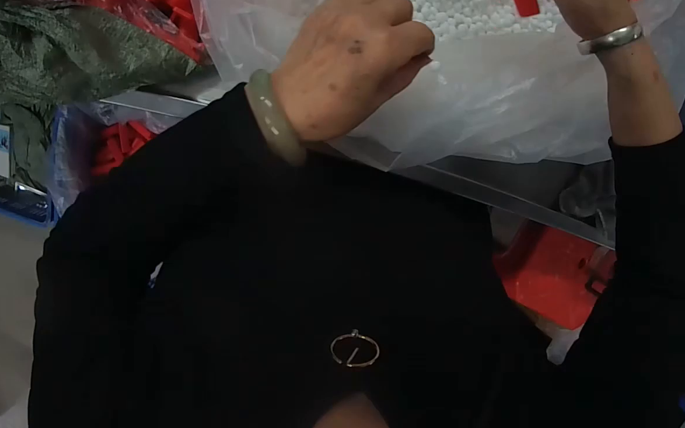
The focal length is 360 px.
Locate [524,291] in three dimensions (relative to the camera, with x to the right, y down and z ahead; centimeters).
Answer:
(36.9, 15.7, 65.1)

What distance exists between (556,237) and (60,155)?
3.612 feet

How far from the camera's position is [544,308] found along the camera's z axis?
0.656m

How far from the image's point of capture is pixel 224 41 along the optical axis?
246mm

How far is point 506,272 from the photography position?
649mm

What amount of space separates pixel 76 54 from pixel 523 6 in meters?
0.396

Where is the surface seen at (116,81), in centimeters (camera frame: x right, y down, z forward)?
(-21.0, -12.3, 26.7)

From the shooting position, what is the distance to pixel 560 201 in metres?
0.414

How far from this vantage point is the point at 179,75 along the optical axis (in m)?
0.304

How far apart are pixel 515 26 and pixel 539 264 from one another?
0.487 m

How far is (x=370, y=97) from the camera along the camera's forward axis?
0.695 ft

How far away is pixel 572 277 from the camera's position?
2.091 ft

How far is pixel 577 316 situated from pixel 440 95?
0.661 metres

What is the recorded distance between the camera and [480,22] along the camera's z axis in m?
0.329

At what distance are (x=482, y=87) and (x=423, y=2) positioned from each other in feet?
0.438

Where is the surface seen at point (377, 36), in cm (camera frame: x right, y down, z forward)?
(2.0, -10.1, 18.6)

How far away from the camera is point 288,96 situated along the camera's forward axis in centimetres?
20.6
